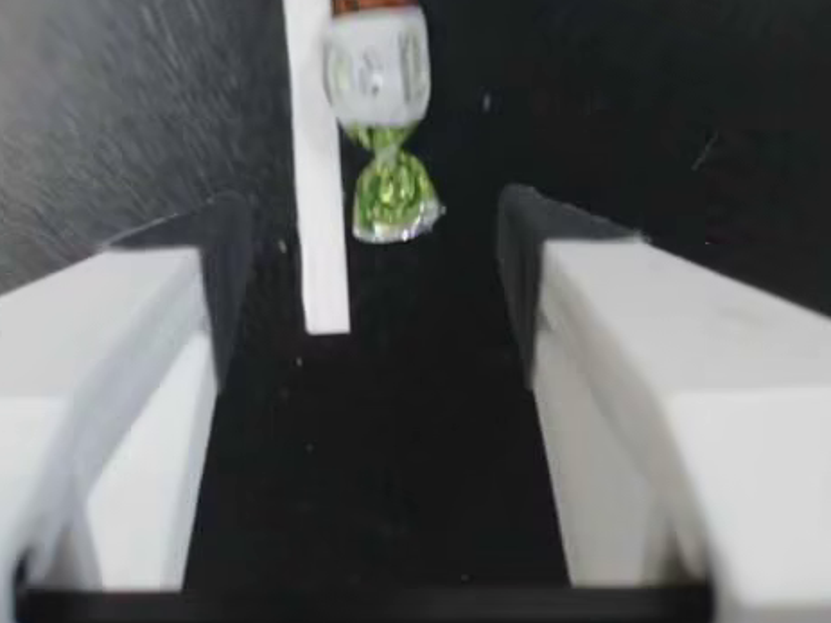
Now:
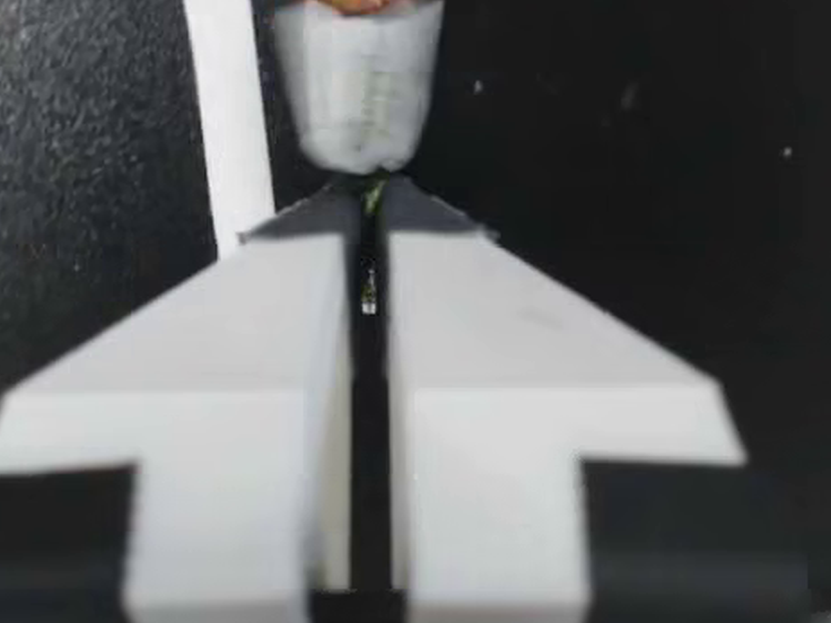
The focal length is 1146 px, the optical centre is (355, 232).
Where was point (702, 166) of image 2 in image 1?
[647, 177]
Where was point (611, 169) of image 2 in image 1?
[582, 179]
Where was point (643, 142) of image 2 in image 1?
[604, 160]
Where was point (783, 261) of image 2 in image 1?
[708, 249]
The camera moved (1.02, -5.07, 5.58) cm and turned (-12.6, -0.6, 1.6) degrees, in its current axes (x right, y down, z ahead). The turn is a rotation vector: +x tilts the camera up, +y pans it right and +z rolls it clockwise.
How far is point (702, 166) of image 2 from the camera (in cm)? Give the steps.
In image 1: (647, 177)
Lens distortion: small
With the camera's turn undone = (647, 177) rotated by (12.6, 0.6, -1.6) degrees = (665, -92)
Shift in y = -92 − 166 = -258 px
Pixels from centre = -92 − 232 = -324 px
Depth = (focal length × move down − pixels from centre × move ahead) / shift = (1146 × (-5.07) − (-324) × 5.58) / (-258) = (-5810.22 − (-1807.92)) / (-258) = -4002.3 / (-258) = 15.5 cm
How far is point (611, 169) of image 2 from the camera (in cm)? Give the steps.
In image 1: (582, 179)
Lens distortion: small
With the camera's turn undone = (582, 179) rotated by (12.6, 0.6, -1.6) degrees = (598, -88)
Shift in y = -88 − 169 = -257 px
Pixels from centre = -88 − 232 = -320 px
Depth = (focal length × move down − pixels from centre × move ahead) / shift = (1146 × (-5.07) − (-320) × 5.58) / (-257) = (-5810.22 − (-1785.6)) / (-257) = -4024.62 / (-257) = 15.7 cm
